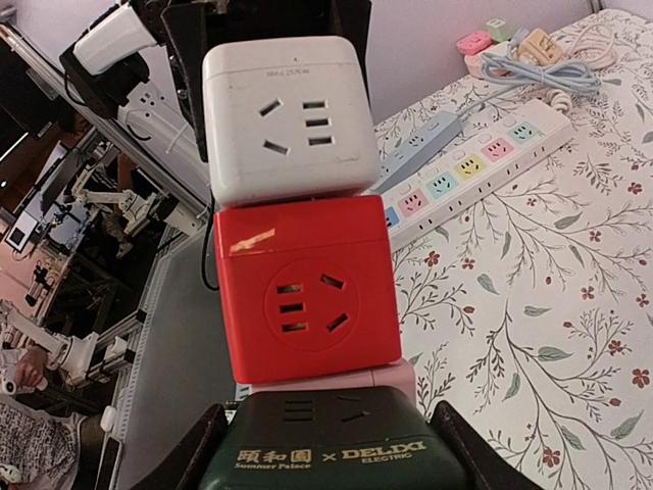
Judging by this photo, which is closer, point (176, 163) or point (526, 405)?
point (526, 405)

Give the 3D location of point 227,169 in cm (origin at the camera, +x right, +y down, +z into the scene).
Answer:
(-3.0, -2.2, 10.1)

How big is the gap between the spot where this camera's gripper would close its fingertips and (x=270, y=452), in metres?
0.031

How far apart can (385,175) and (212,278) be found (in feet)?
1.285

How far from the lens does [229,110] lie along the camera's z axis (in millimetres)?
101

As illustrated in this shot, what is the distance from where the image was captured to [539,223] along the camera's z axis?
0.323 metres

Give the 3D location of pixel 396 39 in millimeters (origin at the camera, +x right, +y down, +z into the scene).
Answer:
(128, -381, 567)

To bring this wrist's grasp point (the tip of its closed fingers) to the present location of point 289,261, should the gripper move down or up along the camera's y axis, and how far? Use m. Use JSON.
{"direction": "up", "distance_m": 0.047}

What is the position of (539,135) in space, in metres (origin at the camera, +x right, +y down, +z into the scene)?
(0.250, -0.128, 0.346)

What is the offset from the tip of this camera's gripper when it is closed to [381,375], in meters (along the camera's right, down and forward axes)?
(0.017, -0.007, 0.021)

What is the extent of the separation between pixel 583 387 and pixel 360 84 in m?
0.278

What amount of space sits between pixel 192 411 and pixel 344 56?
0.529 meters

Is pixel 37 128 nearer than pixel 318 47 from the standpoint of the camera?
No

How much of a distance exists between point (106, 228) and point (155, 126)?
3565mm

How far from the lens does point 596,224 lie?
0.912 ft

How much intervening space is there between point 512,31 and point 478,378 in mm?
554

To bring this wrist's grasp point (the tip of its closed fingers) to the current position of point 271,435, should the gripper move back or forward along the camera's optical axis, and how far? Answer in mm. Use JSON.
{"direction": "back", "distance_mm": 18}

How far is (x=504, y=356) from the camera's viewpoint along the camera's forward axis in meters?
0.271

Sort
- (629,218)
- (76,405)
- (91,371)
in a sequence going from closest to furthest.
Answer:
(629,218) < (91,371) < (76,405)

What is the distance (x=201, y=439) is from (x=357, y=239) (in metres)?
0.076

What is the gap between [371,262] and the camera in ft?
0.375

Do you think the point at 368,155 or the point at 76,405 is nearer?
the point at 368,155

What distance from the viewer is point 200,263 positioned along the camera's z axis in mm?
733

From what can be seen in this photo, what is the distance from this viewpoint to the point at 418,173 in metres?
0.437

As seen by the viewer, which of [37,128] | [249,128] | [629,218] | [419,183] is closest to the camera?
[249,128]

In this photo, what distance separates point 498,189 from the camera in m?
0.381

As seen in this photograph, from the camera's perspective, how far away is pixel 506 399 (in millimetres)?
248
